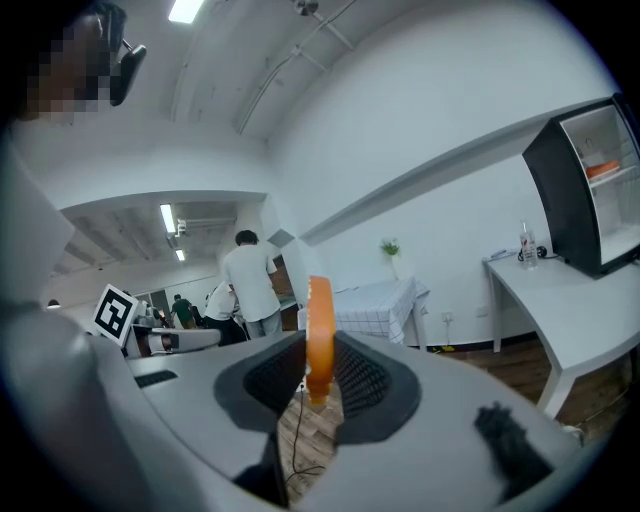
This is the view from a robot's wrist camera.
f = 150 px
[request] depth of pixel (246, 315)
Roughly is fine.
[reply] About 133 cm
[request] Give the 3D distance separating pixel (439, 301) and pixel (247, 177). Roughly is fine.
[reply] About 239 cm
[request] Estimate the true distance between pixel (246, 315) and pixel (404, 240). Roughly is fine.
[reply] About 159 cm
[request] Where along the depth axis is pixel (267, 173), counting from the camera? Roughly is fine.
[reply] About 188 cm
[request] Is pixel (439, 301) less than 70 cm from the camera? True or false?
[reply] False
